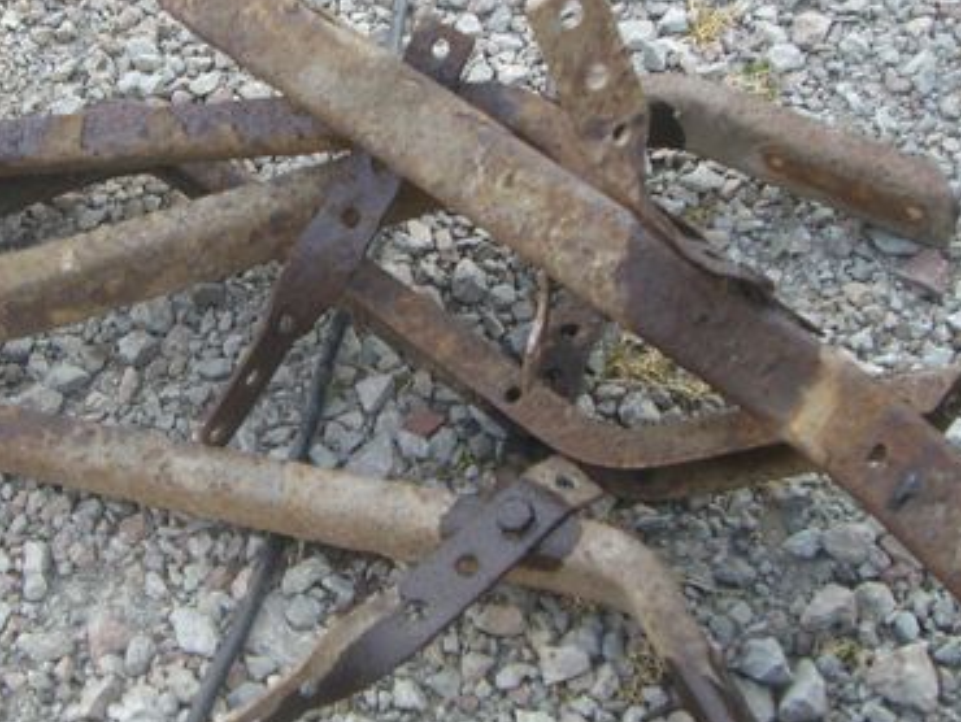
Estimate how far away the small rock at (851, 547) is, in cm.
117.2
